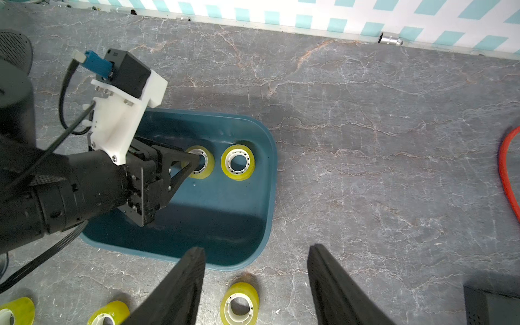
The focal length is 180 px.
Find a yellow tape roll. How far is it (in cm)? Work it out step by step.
Location: (241, 290)
Opposite edges: (221, 303), (259, 303)
Size in pixels = 259 - 221 = 38 px
Physical size ≈ 4.7 cm
Distance = focal length * physical size / size in pixels = 180 * 4.7 / 38 = 22.3 cm
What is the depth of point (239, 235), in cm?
25.5
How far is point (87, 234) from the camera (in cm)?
21.3
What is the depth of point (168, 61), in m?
0.34
